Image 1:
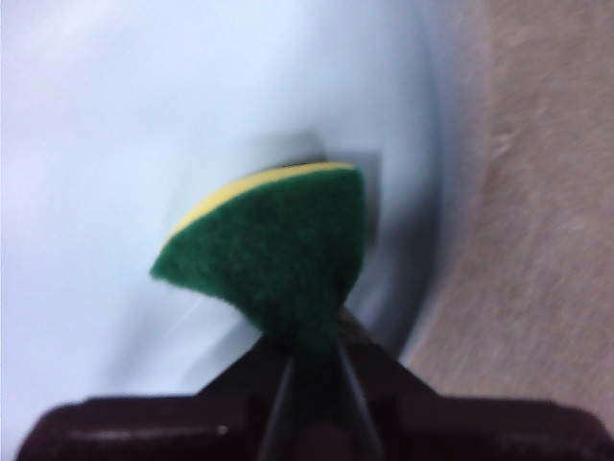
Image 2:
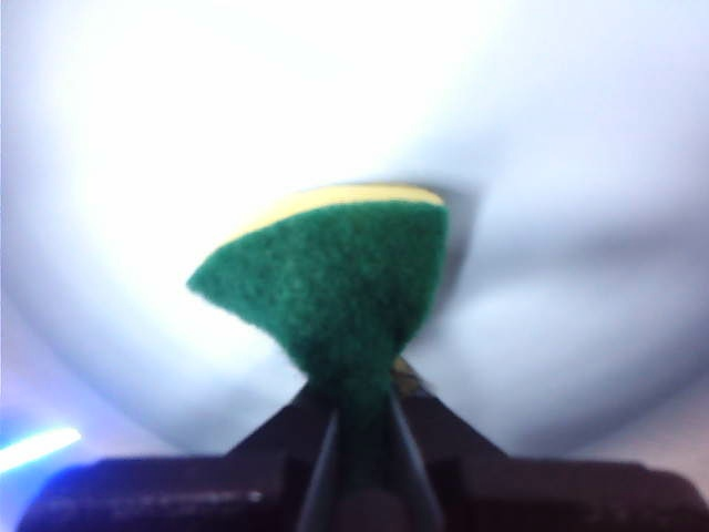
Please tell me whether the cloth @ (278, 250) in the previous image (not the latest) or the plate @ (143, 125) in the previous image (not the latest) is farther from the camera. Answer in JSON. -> {"result": "plate"}
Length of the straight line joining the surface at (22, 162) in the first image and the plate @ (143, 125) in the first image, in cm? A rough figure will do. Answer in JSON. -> {"result_cm": 4}
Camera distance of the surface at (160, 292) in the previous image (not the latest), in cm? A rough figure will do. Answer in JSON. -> {"result_cm": 14}
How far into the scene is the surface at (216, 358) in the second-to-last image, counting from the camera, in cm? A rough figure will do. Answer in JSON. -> {"result_cm": 14}
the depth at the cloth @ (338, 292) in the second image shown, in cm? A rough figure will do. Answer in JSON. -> {"result_cm": 11}
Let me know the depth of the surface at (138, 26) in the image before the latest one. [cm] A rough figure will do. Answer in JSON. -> {"result_cm": 14}
